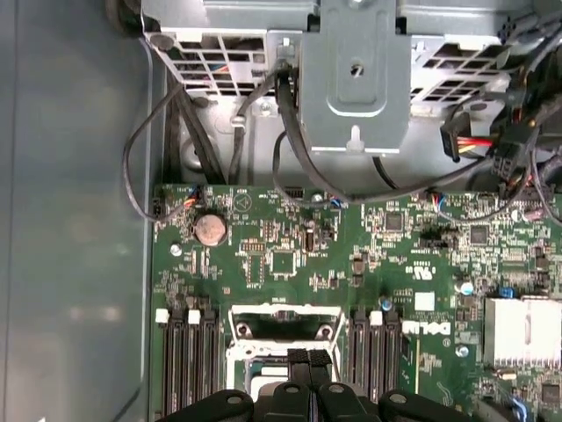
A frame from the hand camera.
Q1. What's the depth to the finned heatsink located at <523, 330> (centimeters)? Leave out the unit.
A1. 22.3

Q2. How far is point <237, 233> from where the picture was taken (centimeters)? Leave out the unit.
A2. 23.4

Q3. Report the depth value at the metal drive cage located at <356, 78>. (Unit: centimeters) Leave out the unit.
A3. 15.2

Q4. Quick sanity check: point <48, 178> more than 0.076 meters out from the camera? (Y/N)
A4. Y

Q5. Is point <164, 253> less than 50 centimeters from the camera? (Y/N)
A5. Y

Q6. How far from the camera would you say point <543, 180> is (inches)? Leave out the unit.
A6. 9.0

